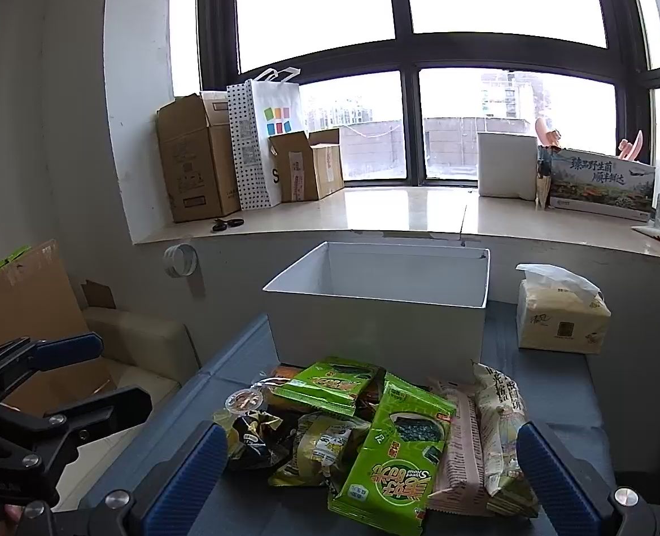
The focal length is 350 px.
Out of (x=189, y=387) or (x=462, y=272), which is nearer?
(x=189, y=387)

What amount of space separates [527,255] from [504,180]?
38.5 centimetres

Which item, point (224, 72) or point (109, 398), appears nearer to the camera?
point (109, 398)

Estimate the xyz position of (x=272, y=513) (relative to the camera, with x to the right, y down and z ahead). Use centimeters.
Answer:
(-6.1, 22.8, 26.6)

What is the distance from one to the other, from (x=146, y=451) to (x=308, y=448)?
24.4cm

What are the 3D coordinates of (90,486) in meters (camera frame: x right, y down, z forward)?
(-0.612, 0.486, 0.568)

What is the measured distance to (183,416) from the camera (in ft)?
1.36

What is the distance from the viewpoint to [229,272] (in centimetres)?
81.5

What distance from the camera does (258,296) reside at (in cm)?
80.6

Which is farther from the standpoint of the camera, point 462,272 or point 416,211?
point 416,211

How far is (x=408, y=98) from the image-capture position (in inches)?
39.97

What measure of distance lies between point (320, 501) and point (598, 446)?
0.31 meters

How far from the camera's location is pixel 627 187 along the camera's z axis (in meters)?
0.62

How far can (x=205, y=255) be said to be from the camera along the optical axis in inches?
32.56

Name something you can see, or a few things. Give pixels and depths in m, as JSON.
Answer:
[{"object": "big green bag", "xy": [396, 465], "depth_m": 0.254}, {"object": "beige seat", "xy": [144, 341], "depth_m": 0.950}, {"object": "pale bags", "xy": [494, 436], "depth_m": 0.259}, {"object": "box", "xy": [381, 307], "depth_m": 0.391}]

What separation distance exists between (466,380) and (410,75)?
97.7 centimetres

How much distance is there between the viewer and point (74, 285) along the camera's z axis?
1240mm

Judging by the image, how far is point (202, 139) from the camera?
922 millimetres
